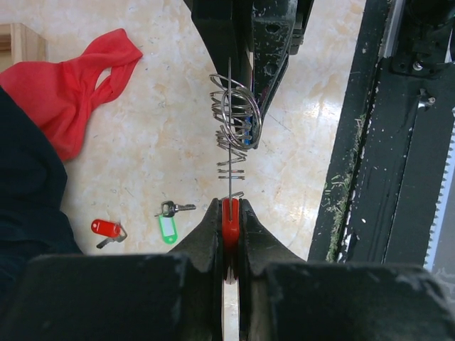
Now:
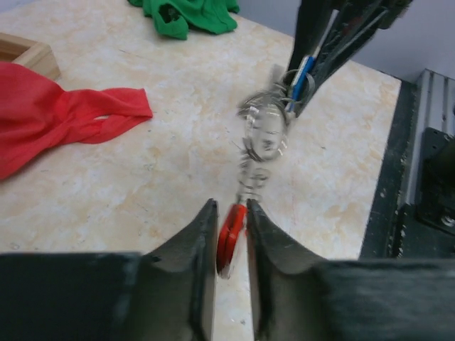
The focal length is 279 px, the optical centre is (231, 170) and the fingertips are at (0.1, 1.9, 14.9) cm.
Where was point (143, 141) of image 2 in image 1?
[146, 81]
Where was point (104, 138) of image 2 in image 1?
[118, 93]
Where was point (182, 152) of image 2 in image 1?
[180, 80]
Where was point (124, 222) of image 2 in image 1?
[166, 153]
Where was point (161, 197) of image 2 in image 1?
[181, 126]
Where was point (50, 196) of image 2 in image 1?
[111, 153]
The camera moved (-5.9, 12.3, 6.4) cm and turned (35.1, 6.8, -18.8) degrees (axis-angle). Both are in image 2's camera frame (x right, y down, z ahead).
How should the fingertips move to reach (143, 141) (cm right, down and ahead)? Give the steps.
Same point in image 1: (146, 81)
Lens distortion: small
Corrected for the turn = (146, 81) rotated by (-35.1, -6.8, 18.8) degrees = (117, 225)
Shift in y = 225 - 141 = 84 px
Pixels from centre = 225 - 170 = 55 px
Depth = (focal length * move down - pixels from centre * move ahead) / shift = (279 * 12.3 - 55 * 6.4) / 84 = (3431.7 - 352) / 84 = 3079.7 / 84 = 36.7 cm
Right of the camera ~ -11.6 cm
Down from the camera ~ -4.0 cm
From the fingertips = (right, down, depth) - fingertips = (-11.6, -4.0, 36.7) - (0.1, 1.9, 14.9) = (-11.7, -5.9, 21.8) cm
Between the fingers? no
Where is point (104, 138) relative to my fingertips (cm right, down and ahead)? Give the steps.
Same point in image 1: (118, 93)
Lens distortion: small
Corrected for the turn = (118, 93) rotated by (-35.1, -6.8, 18.8) degrees = (83, 226)
Shift in y = 226 - 138 = 88 px
Pixels from centre = 226 - 170 = 56 px
Depth = (focal length * move down - pixels from centre * move ahead) / shift = (279 * 12.3 - 56 * 6.4) / 88 = (3431.7 - 358.4) / 88 = 3073.3 / 88 = 34.9 cm
Right of the camera = (x - centre x) * depth / focal length = (104 - 231) * 34.9 / 279 = -15.9 cm
Down from the camera = (y - centre y) * depth / focal length = (138 - 170) * 34.9 / 279 = -4.0 cm
From the fingertips = (right, down, depth) - fingertips = (-15.9, -4.0, 34.9) - (0.1, 1.9, 14.9) = (-16.0, -5.9, 20.0) cm
Between the fingers? no
